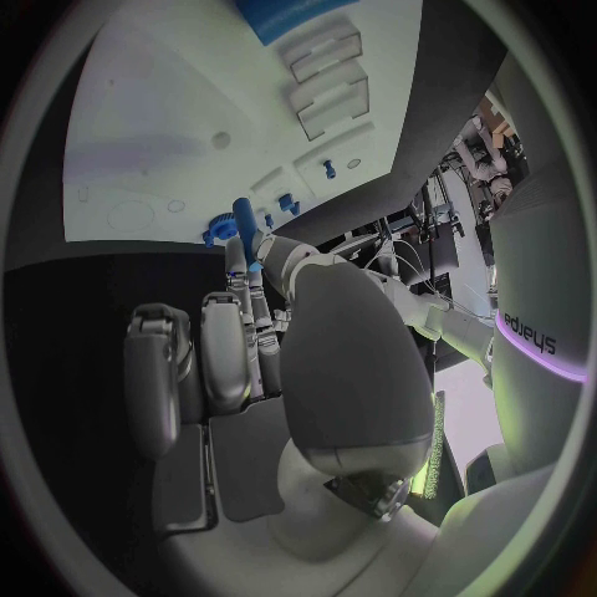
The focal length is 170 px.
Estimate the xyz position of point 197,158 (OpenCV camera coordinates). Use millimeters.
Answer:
(-96, -112, 129)

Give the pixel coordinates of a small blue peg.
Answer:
(244, 210)

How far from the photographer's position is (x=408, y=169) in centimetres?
28.8

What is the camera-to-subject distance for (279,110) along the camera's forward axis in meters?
0.116

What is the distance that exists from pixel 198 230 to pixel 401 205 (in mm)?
668

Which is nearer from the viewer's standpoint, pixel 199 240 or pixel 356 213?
pixel 199 240

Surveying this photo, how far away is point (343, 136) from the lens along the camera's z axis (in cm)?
16.5

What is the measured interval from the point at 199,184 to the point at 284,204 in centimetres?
13.2

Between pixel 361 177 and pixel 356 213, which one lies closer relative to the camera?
pixel 361 177

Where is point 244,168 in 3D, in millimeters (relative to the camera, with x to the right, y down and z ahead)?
(-60, -125, 174)

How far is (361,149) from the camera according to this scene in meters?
0.189

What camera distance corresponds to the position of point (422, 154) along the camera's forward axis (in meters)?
0.234

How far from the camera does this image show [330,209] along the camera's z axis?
1.332 ft

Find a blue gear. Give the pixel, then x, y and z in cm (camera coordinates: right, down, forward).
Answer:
(220, 230), at (-12.6, -9.3, 26.4)

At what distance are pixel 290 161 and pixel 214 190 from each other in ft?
0.339

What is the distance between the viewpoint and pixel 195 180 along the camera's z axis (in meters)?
0.155

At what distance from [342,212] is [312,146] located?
0.300 m

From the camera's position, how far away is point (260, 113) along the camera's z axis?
0.114 meters

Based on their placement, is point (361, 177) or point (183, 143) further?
point (361, 177)
